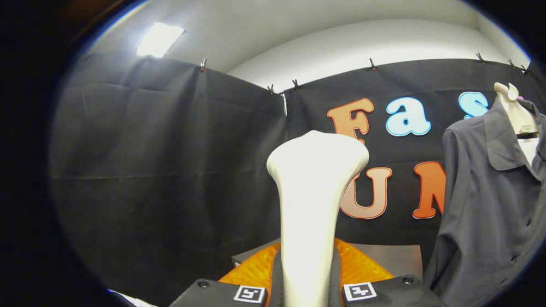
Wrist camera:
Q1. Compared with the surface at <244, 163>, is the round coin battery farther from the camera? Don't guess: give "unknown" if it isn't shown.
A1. unknown

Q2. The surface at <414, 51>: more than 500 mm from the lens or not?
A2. Yes.

